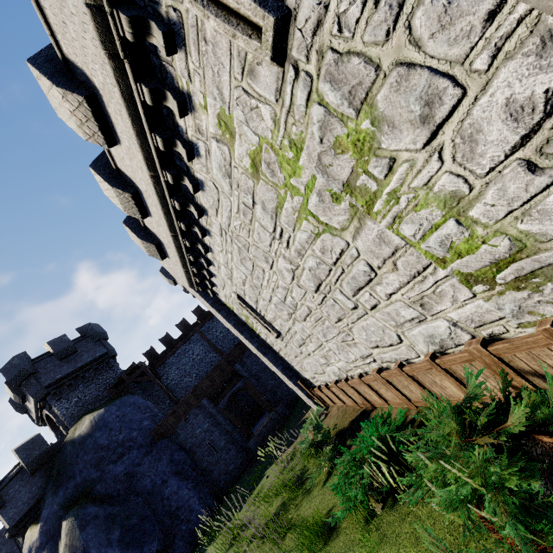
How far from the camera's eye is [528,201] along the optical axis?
8.11 ft

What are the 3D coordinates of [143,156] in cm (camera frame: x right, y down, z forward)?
(-311, -281, 649)

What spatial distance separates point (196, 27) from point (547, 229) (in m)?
4.69

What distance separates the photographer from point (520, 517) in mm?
2090

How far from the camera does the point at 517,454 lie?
8.36ft

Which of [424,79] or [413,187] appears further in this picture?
[413,187]

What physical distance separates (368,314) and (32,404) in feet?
89.9

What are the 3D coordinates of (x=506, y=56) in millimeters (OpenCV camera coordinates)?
(1661, -1586, 1994)

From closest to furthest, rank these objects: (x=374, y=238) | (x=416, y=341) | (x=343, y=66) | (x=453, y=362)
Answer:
(x=343, y=66)
(x=374, y=238)
(x=453, y=362)
(x=416, y=341)

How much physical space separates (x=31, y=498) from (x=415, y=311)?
25.0 meters

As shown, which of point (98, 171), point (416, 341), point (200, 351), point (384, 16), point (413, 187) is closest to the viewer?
point (384, 16)

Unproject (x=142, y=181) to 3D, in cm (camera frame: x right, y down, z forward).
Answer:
(-384, -271, 791)

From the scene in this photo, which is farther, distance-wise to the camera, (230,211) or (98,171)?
(98,171)

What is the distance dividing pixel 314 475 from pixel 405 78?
874cm

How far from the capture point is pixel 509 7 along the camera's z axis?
185 centimetres

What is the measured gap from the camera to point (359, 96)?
2850mm

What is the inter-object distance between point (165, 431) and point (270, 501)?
1111cm

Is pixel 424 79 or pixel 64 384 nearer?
pixel 424 79

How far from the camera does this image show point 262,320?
1036 cm

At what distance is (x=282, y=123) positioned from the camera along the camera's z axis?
3.75m

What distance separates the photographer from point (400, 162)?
3014mm

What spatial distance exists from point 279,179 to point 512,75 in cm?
307

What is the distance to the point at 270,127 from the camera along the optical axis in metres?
3.95
